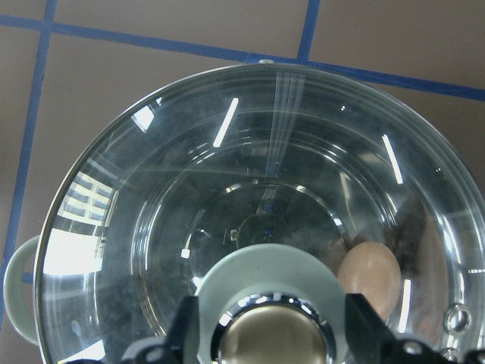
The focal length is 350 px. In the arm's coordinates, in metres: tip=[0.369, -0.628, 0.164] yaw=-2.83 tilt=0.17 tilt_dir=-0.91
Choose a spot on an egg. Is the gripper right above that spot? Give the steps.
Egg: at (369, 271)
Going straight down, the gripper lands at: (270, 311)
Gap right in the picture: about 0.069 m
Gap up in the picture: about 0.001 m
Picture right, in the arm's axes = (cos(yaw), sin(yaw)) = (cos(-2.83), sin(-2.83)) = (-0.952, -0.307)
Picture up, in the arm's axes = (-sin(yaw), cos(yaw)) = (0.307, -0.952)
Move = gap right * picture right + gap up * picture up = 0.069 * (-0.952, -0.307) + 0.001 * (0.307, -0.952) = (-0.065, -0.022) m
Target = tip + move = (0.369, -0.628) + (-0.065, -0.022) = (0.304, -0.650) m
Length of the move = sqrt((-0.065)^2 + (-0.022)^2) = 0.069 m
Lined up (within 0.02 m)? 0.069 >= 0.02, so no
